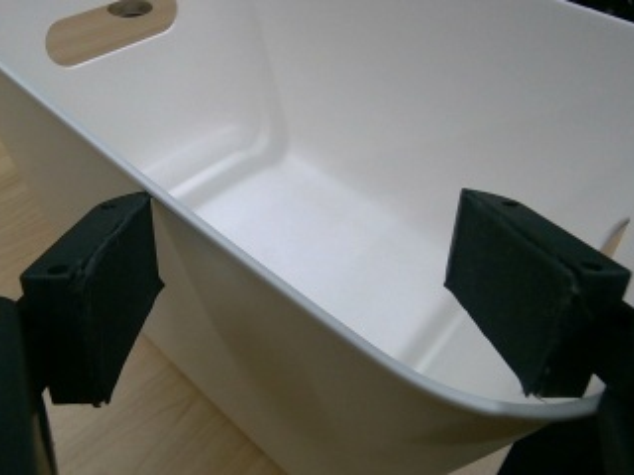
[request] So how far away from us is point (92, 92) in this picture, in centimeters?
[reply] ~23.9 centimetres.
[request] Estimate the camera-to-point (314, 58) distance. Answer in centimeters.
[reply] ~27.8 centimetres.
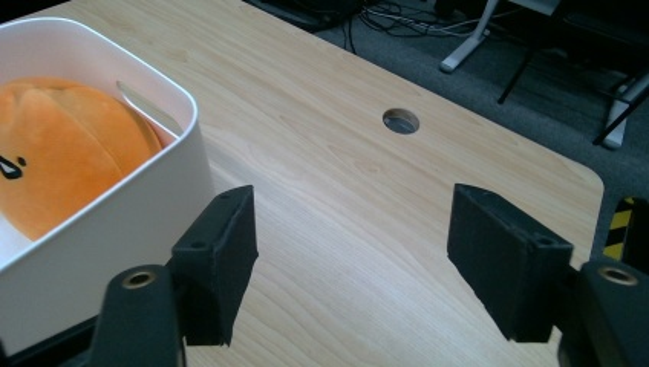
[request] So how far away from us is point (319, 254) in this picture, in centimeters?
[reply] ~31.7 centimetres.
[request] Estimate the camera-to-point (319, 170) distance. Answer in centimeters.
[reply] ~37.6 centimetres.
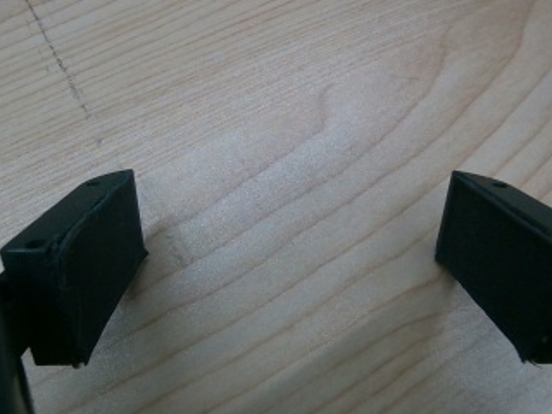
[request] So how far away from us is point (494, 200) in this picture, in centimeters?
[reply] ~7.6 centimetres.
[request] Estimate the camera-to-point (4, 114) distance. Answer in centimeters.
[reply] ~11.7 centimetres.
